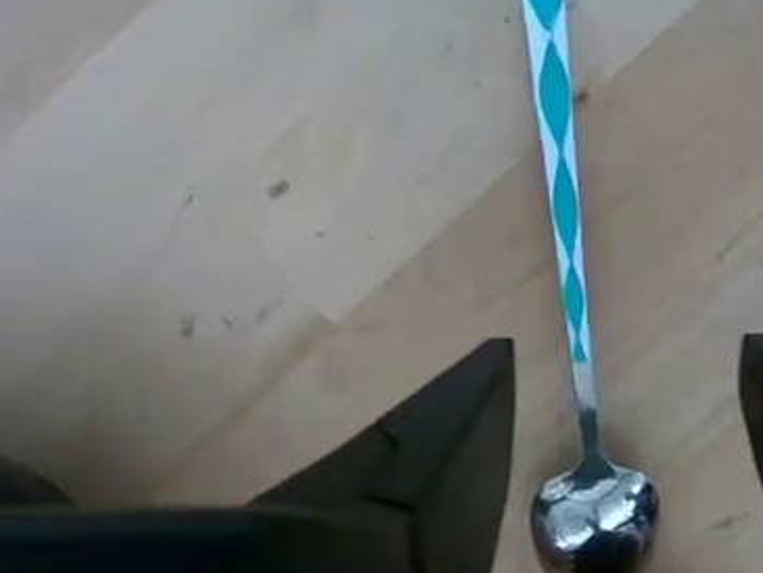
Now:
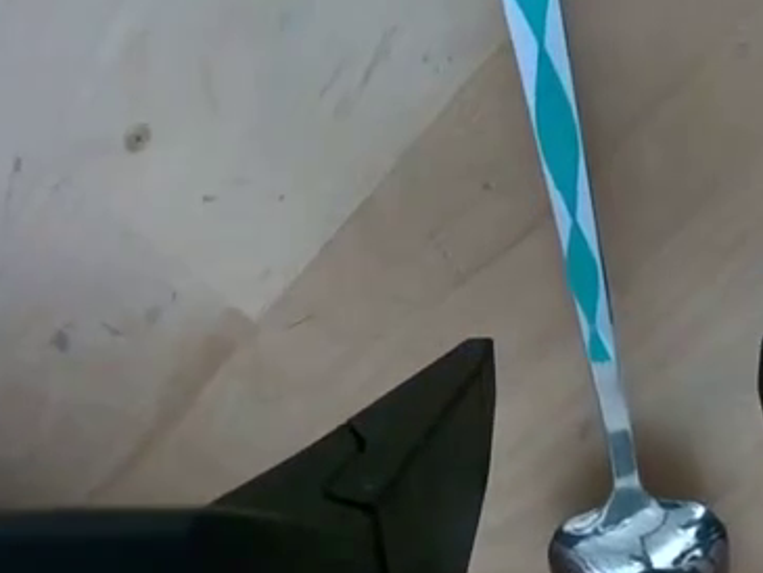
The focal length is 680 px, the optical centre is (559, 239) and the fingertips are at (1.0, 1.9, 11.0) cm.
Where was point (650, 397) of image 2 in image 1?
[610, 396]
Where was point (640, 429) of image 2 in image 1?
[603, 418]
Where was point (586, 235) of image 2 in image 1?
[578, 274]
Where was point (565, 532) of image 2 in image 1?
[541, 498]
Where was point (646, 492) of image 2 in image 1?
[606, 462]
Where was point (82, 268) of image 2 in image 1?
[218, 276]
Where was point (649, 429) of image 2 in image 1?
[608, 419]
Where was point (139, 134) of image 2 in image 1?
[280, 187]
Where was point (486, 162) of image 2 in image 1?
[512, 225]
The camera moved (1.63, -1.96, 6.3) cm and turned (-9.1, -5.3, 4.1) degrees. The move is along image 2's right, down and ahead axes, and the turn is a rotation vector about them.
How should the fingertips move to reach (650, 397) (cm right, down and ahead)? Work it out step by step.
In image 1: (610, 396)
Lens distortion: small
Without the rotation = (610, 396) rotated by (9.1, 5.3, -4.1) degrees = (679, 280)
Parallax in y = 280 - 397 = -117 px
Pixels from centre = 280 - 239 = 41 px
Depth = (focal length × move down - pixels from centre × move ahead) / parallax = (680 × (-1.96) - 41 × 6.3) / (-117) = (-1332.8 - 258.3) / (-117) = -1591.1 / (-117) = 13.6 cm
Right of the camera = (x - centre x) × depth / focal length = (650 - 559) × 13.6 / 680 = 1.8 cm
Down from the camera = (y - centre y) × depth / focal length = (397 - 239) × 13.6 / 680 = 3.2 cm
Offset = (right, down, depth) - fingertips = (1.8, 3.2, 13.6) - (1.0, 1.9, 11.0) = (0.8, 1.3, 2.6) cm
Is that point where the fingertips would close? no
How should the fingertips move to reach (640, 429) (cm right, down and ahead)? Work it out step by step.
In image 1: (603, 418)
Lens distortion: small
Without the rotation = (603, 418) rotated by (9.1, 5.3, -4.1) degrees = (673, 302)
Parallax in y = 302 - 429 = -127 px
Pixels from centre = 302 - 239 = 63 px
Depth = (focal length × move down - pixels from centre × move ahead) / parallax = (680 × (-1.96) - 63 × 6.3) / (-127) = (-1332.8 - 396.9) / (-127) = -1729.7 / (-127) = 13.6 cm
Right of the camera = (x - centre x) × depth / focal length = (640 - 559) × 13.6 / 680 = 1.6 cm
Down from the camera = (y - centre y) × depth / focal length = (429 - 239) × 13.6 / 680 = 3.8 cm
Offset = (right, down, depth) - fingertips = (1.6, 3.8, 13.6) - (1.0, 1.9, 11.0) = (0.6, 1.9, 2.6) cm
Is that point where the fingertips would close? no
